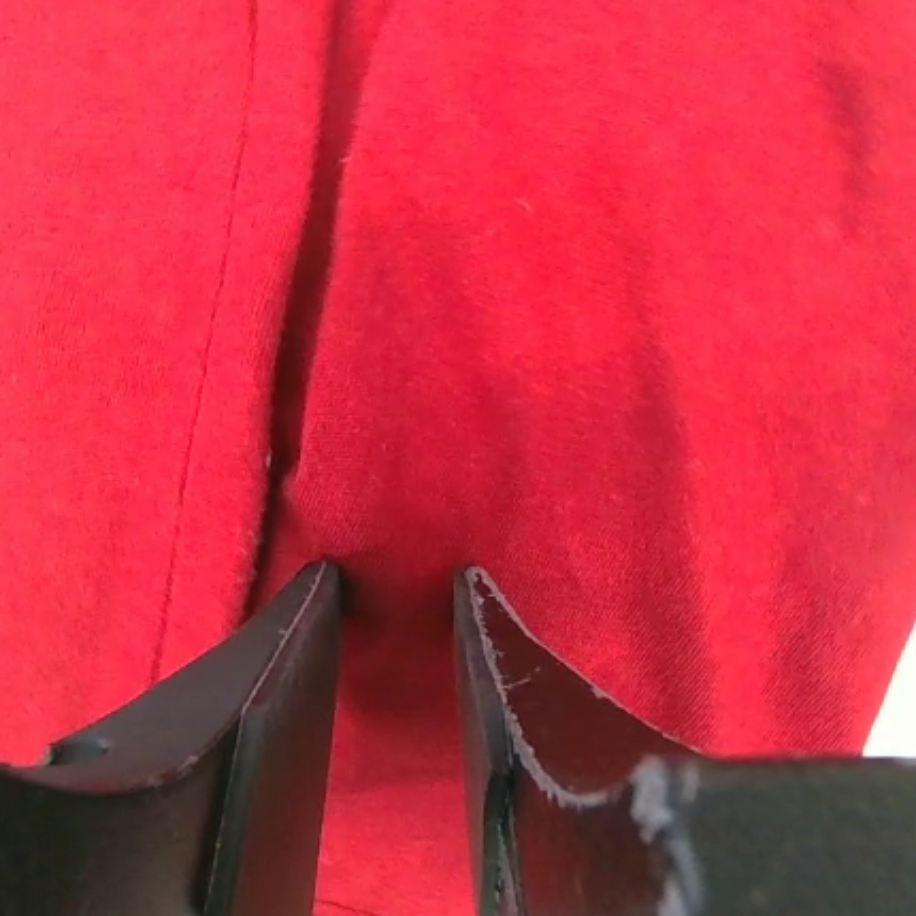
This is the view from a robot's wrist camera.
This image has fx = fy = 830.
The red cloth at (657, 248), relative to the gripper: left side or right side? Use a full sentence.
The side of the gripper that the red cloth is on is the right.
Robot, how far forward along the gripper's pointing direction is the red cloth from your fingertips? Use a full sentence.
Counting only the direction the gripper points, the red cloth is ahead of the jaw tips by 3.7 cm.
